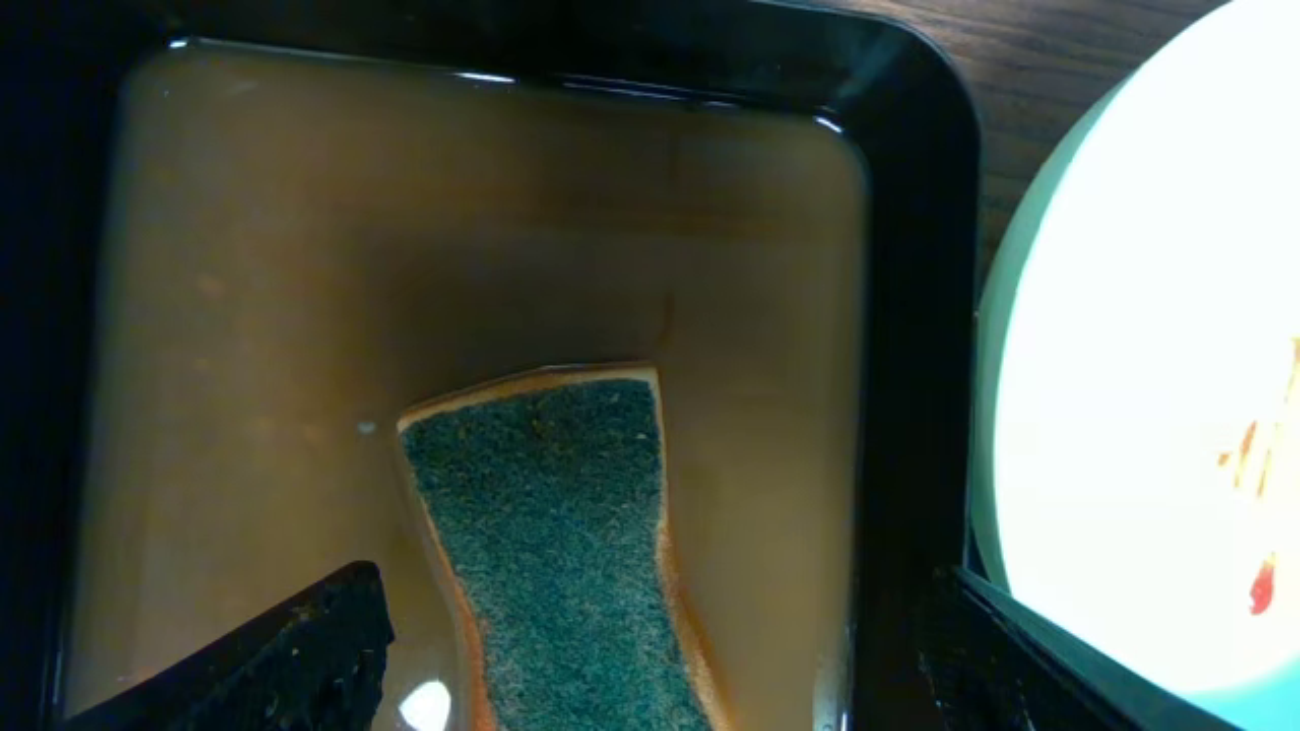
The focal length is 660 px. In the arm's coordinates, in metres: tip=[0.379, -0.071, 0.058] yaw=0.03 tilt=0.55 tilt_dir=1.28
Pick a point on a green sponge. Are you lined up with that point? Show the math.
Green sponge: pixel (559, 539)
Where the gripper would land: (616, 549)
Error right in the image ≈ -0.011 m
Error up in the image ≈ 0.002 m
Image right, in the arm's axes = (cos(yaw), sin(yaw)) = (cos(0.03), sin(0.03)) = (1.000, 0.030)
Image up, in the arm's axes = (-sin(yaw), cos(yaw)) = (-0.030, 1.000)
Move = error right * image right + error up * image up = -0.011 * (1.000, 0.030) + 0.002 * (-0.030, 1.000) = (-0.011, 0.002) m
Goal = tip + move = (0.379, -0.071) + (-0.011, 0.002) = (0.368, -0.069) m
Distance to move = sqrt((-0.011)^2 + 0.002^2) = 0.011 m
Lined up (within 0.02 m)? 0.011 < 0.02, so yes
